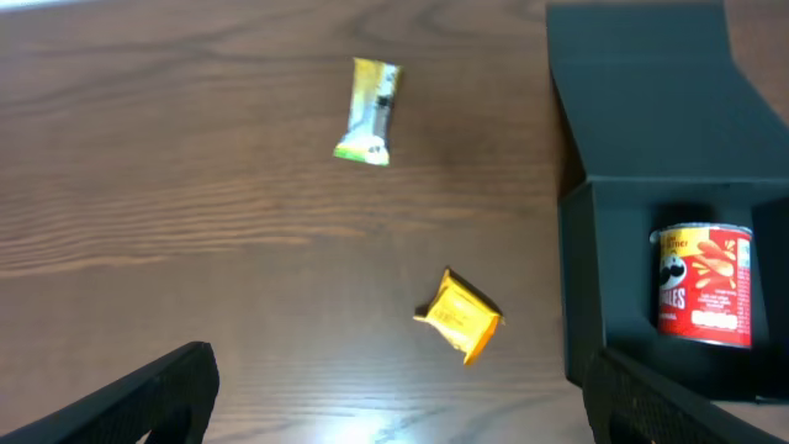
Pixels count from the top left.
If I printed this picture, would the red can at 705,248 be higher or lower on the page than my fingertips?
Higher

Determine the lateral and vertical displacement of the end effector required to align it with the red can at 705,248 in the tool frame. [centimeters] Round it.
Right by 27 centimeters / down by 10 centimeters

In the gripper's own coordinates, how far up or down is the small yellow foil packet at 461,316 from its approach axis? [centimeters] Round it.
Down by 18 centimeters

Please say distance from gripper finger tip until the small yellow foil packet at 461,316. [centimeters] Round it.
Around 30 centimeters

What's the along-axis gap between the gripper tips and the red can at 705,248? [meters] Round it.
Around 0.23 meters

